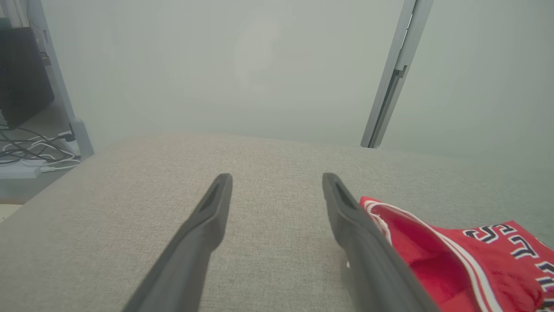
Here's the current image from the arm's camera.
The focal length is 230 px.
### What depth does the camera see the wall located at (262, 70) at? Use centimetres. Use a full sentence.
In camera coordinates, the wall located at (262, 70) has a depth of 61 centimetres.

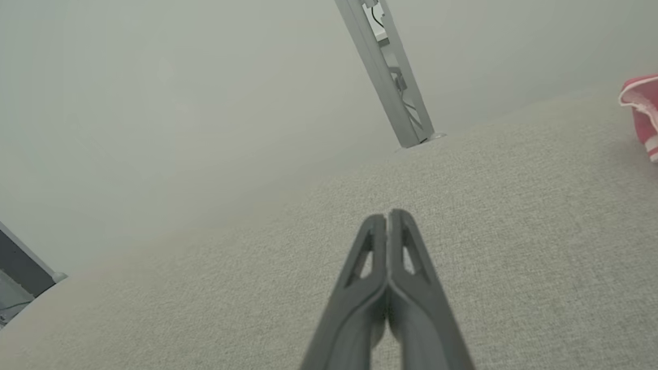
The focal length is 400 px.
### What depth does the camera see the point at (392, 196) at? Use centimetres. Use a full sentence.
In camera coordinates, the point at (392, 196) has a depth of 34 centimetres.

